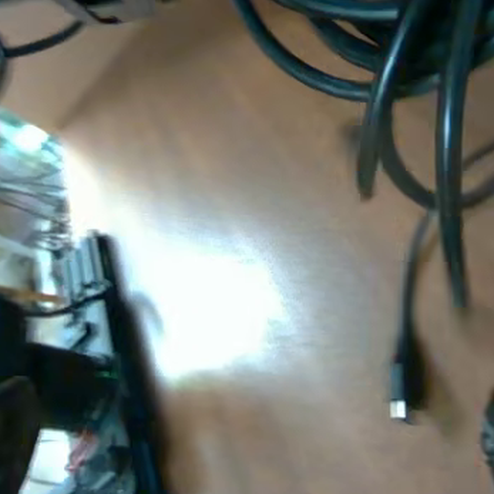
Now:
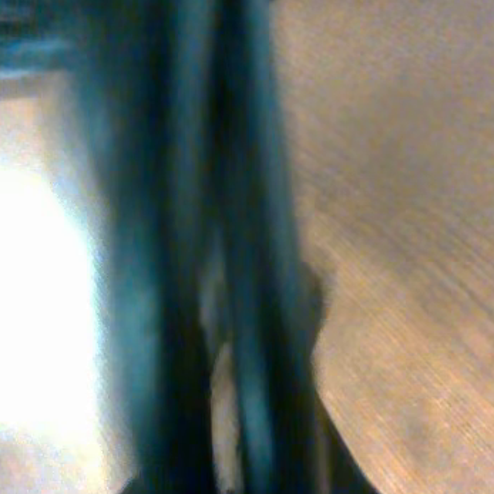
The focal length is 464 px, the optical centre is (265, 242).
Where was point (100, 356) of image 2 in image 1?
[339, 341]
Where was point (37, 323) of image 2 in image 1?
[289, 313]
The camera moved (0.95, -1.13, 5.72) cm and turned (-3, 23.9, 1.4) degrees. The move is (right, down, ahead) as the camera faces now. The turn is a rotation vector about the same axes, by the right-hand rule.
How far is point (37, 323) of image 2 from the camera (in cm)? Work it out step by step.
In image 1: (289, 313)
Lens distortion: small
Corrected for the turn = (289, 313) rotated by (3, -23.9, -1.4) degrees = (90, 294)
Parallax in x = 90 - 37 = 53 px
Pixels from centre = 90 - 265 = -175 px
Depth = (focal length · move right - pixels from centre · move ahead) / parallax = (464 · 0.95 - (-175) · 5.72) / 53 = (440.8 - (-1001)) / 53 = 1441.8 / 53 = 27.2 cm
